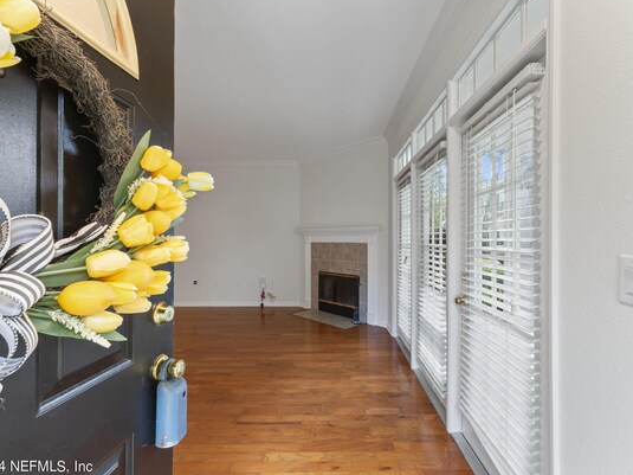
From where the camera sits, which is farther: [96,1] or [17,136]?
[96,1]

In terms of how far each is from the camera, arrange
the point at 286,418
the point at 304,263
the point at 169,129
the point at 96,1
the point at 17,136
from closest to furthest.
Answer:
the point at 17,136 → the point at 96,1 → the point at 169,129 → the point at 286,418 → the point at 304,263

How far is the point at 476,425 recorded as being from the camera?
1.63 metres

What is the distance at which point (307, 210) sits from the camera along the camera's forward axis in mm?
5602

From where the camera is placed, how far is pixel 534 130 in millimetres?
1126

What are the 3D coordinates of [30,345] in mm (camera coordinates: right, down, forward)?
(-332, 126, 397)

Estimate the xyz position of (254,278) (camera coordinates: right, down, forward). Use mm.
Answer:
(-1095, 754, 5857)

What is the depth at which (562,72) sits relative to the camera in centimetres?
96

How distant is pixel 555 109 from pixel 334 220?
4.15 metres

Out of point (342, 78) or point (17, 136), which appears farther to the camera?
point (342, 78)

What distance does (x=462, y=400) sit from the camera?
71.7 inches

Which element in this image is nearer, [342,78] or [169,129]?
[169,129]

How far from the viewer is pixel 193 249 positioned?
5.95 meters

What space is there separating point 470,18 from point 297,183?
14.1 feet

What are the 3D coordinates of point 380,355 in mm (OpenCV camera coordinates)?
(681, 1237, 3256)

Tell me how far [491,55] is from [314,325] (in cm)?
380

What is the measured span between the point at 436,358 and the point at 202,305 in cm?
469

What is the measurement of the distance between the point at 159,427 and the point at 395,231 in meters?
3.23

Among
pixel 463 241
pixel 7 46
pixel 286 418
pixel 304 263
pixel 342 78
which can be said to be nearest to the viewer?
pixel 7 46

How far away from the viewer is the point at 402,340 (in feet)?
11.2

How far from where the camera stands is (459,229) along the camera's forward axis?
1.81 metres

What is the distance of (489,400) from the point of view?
1.49 metres

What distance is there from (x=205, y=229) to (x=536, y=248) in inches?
222
